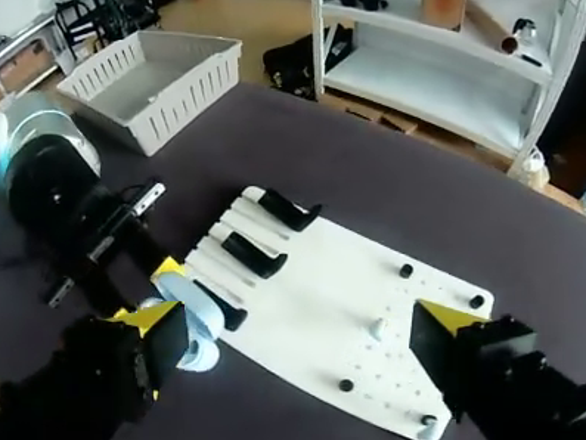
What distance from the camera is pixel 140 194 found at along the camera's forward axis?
0.723 feet

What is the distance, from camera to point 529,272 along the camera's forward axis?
0.276m

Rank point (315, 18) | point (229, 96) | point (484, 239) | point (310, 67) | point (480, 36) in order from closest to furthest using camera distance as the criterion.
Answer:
point (484, 239)
point (229, 96)
point (480, 36)
point (315, 18)
point (310, 67)

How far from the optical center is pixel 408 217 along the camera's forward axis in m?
0.331

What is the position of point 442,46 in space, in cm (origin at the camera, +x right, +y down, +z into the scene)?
(85.2, -98.7, 144.1)

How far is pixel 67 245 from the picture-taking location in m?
0.186

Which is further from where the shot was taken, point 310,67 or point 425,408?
point 310,67

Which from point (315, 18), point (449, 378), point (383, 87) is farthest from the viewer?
point (383, 87)

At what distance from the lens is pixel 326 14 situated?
123.3cm

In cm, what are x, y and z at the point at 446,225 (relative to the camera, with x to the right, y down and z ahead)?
(17.2, 0.8, 32.1)

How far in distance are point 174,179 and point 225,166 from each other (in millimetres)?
70

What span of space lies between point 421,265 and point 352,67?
159.0 centimetres

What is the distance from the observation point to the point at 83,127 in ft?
1.569

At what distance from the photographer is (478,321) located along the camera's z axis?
3.15 inches

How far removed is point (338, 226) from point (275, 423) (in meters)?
0.204

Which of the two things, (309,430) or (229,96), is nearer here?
(309,430)

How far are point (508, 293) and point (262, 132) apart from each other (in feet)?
1.233

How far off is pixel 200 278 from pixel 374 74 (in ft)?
5.192

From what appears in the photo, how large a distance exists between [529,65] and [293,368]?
51.62 inches

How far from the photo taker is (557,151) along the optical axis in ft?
3.722

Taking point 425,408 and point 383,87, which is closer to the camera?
point 425,408

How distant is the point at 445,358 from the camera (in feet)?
0.257

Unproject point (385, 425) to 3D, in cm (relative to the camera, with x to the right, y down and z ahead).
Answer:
(7.5, 17.5, 21.2)
